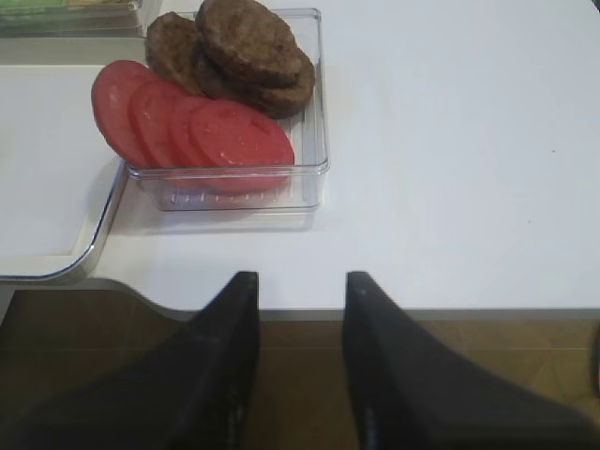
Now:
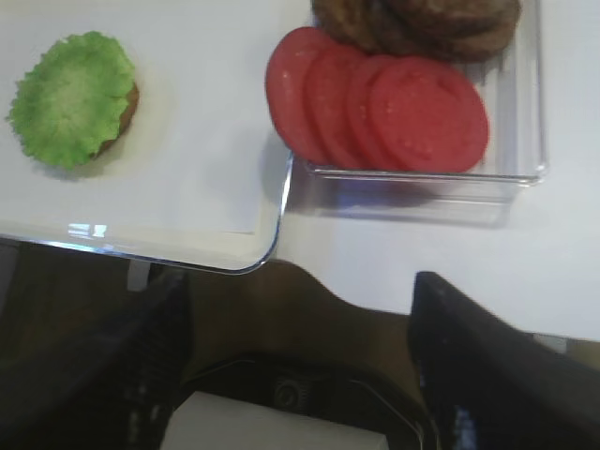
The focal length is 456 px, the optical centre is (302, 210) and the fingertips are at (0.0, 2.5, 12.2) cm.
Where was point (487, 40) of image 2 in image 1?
[288, 93]
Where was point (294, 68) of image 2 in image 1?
[122, 87]
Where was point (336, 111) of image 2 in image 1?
[160, 125]
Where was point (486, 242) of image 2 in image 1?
[296, 242]
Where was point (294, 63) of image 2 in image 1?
[122, 83]
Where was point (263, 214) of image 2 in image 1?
[85, 234]
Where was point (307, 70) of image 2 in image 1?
[133, 91]
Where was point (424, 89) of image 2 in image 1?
[240, 124]
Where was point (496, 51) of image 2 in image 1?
[297, 104]
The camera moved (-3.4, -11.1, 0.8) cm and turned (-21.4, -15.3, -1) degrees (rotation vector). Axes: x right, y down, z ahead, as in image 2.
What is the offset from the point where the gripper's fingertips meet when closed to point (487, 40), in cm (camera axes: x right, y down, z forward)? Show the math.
Match in image 1: (288, 93)
Lens distortion: small
With the camera's turn undone = (288, 93) rotated by (21.4, 15.3, 1) degrees = (427, -127)
Disparity in y = -127 - 40 = -167 px
Pixels from centre = -127 - 210 = -337 px
Depth = (focal length * move down - pixels from centre * move ahead) / disparity = (456 * (-11.1) - (-337) * 0.8) / (-167) = (-5061.6 - (-269.6)) / (-167) = -4792 / (-167) = 28.7 cm
Right of the camera ~ 11.5 cm
Down from the camera ~ -10.6 cm
Offset = (right, down, depth) - fingertips = (11.5, -10.6, 28.7) - (0.0, 2.5, 12.2) = (11.5, -13.1, 16.5) cm
Between the fingers? no
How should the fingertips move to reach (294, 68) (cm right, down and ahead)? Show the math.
Match in image 1: (122, 87)
Lens distortion: small
With the camera's turn undone = (122, 87) rotated by (21.4, 15.3, 1) degrees = (237, -112)
Disparity in y = -112 - 68 = -180 px
Pixels from centre = -112 - 210 = -322 px
Depth = (focal length * move down - pixels from centre * move ahead) / disparity = (456 * (-11.1) - (-322) * 0.8) / (-180) = (-5061.6 - (-257.6)) / (-180) = -4804 / (-180) = 26.7 cm
Right of the camera = (x - centre x) * depth / focal length = (294 - 302) * 26.7 / 456 = -0.5 cm
Down from the camera = (y - centre y) * depth / focal length = (68 - 210) * 26.7 / 456 = -8.3 cm
Offset = (right, down, depth) - fingertips = (-0.5, -8.3, 26.7) - (0.0, 2.5, 12.2) = (-0.5, -10.8, 14.5) cm
Between the fingers? no
